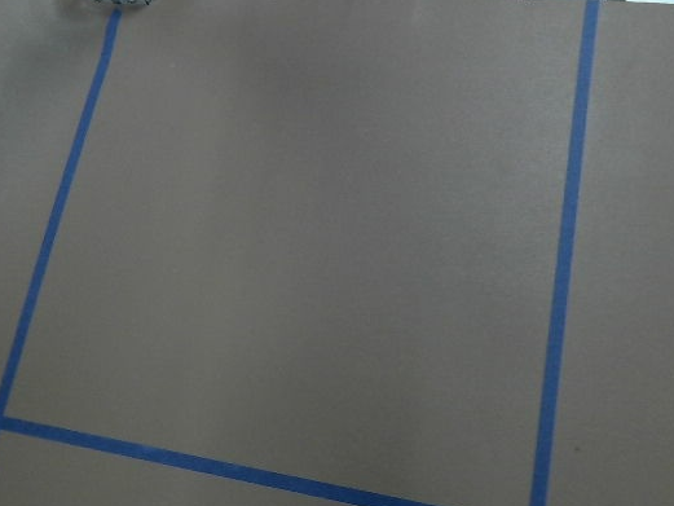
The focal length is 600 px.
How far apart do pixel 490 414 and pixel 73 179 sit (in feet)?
1.233

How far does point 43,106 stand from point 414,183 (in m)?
0.329

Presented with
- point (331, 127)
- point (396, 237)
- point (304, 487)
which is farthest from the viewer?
point (331, 127)

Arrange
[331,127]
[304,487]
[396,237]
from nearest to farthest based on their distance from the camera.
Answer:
[304,487]
[396,237]
[331,127]

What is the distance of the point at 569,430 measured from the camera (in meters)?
0.395

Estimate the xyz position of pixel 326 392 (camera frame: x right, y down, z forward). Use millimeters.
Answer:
(-7, 99, 420)

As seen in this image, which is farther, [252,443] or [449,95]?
[449,95]

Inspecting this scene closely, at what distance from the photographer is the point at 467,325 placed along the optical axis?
42.2cm

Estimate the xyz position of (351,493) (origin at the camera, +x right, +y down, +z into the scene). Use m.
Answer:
(0.010, 0.162, 0.399)

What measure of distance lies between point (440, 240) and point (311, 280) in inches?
3.92

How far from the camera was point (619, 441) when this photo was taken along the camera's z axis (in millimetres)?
390

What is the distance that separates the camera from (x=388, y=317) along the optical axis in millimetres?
429

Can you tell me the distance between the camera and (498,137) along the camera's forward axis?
18.01 inches

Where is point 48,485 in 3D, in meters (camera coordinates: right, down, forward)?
(-0.209, 0.169, 0.423)

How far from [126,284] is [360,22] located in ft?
0.937

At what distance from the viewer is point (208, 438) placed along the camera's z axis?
0.420 m

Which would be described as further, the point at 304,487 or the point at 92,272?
the point at 92,272

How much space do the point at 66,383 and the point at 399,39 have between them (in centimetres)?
37.6

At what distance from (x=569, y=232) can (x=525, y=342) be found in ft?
0.283

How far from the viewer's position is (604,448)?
0.390 metres

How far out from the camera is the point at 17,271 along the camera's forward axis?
0.474 metres

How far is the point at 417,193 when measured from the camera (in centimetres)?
45.3
